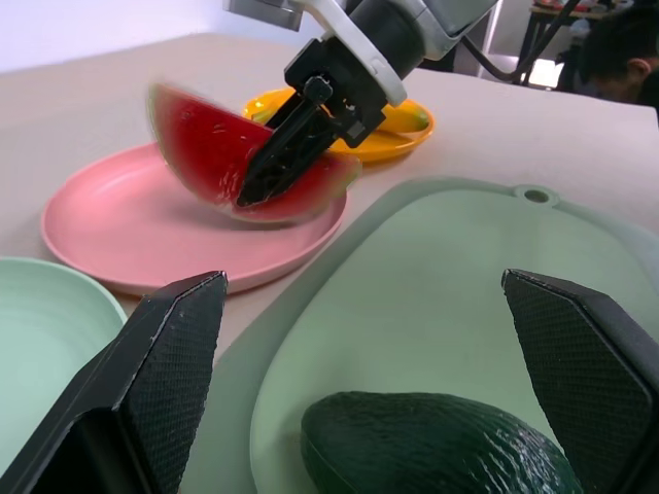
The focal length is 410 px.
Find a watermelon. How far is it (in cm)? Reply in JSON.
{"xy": [238, 166], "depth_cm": 25.0}
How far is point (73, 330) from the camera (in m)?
0.193
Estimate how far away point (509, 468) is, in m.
0.103
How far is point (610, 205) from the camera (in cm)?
33.3
